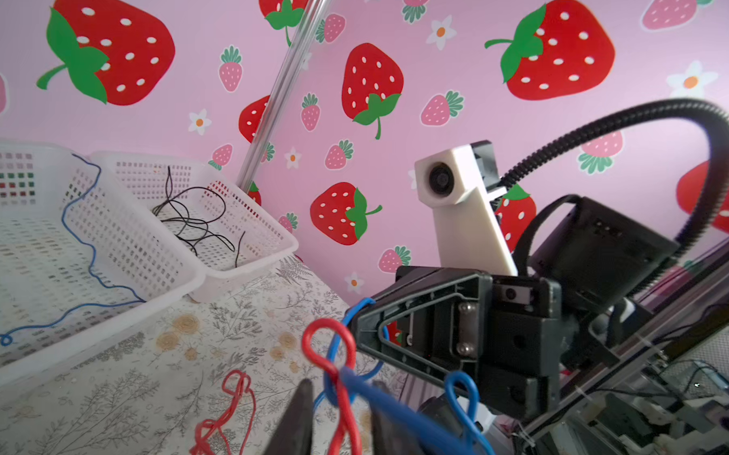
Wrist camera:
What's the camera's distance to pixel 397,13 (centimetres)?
roughly 67.9 centimetres
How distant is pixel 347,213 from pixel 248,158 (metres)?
roughly 0.373 metres
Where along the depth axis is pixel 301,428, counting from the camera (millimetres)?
roughly 68 millimetres
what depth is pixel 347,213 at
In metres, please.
roughly 0.780 metres
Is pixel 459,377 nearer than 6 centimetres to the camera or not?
no
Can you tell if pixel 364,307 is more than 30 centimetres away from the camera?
no
